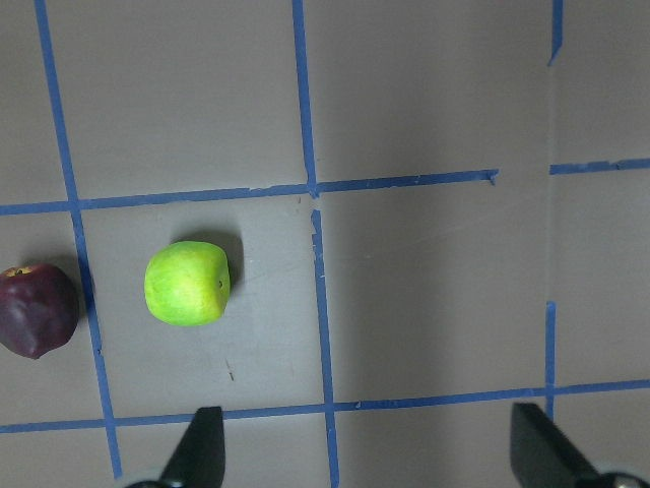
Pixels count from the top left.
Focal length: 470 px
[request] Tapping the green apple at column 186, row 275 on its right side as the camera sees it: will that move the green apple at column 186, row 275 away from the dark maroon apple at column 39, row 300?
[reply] no
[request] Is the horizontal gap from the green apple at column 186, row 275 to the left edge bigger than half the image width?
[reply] no
